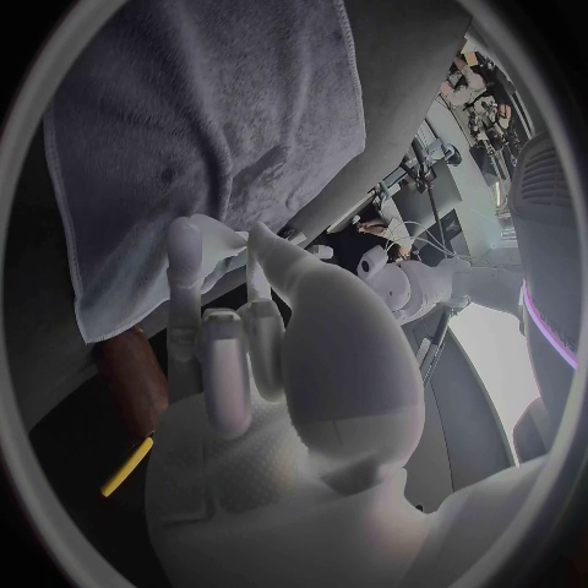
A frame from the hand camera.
[request] Next, the distance between pixel (358, 121) and pixel (240, 147). Use inches. Answer in a sentence.
[reply] I'd say 6 in.
[request] What depth does the camera see pixel (240, 147) at (inches)? Tell me briefly.
[reply] Around 4 in.
[request] depth of pixel (293, 211)
Use inches. Tell me briefly.
[reply] Looks like 11 in.
[request] For this image, determine the depth of pixel (189, 194). Use inches. Tell me briefly.
[reply] Approximately 4 in.
[request] From the camera, how far is pixel (358, 121) (inches)? Tell me briefly.
[reply] Roughly 6 in.
